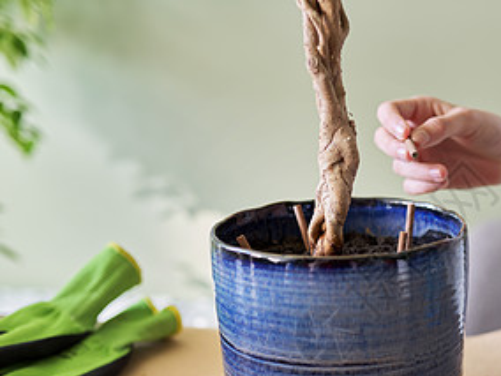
(1) Please estimate the real-world length of the pot rim at (x=339, y=258), taking its longest visible dimension.
[1] 4.5 in
[2] 6.5 in
Solution: 2
(2) Work out how far the pot rim at (x=339, y=258) is from the camera's viewpoint.
[1] 9.8 in
[2] 28.0 in
[3] 13.9 in
[4] 19.7 in
Solution: 2
(3) The pot rim at (x=339, y=258) and the glazed blue planter at (x=341, y=313): distance?
[1] 2.5 in
[2] 1.5 in
[3] 4.3 in
Solution: 2
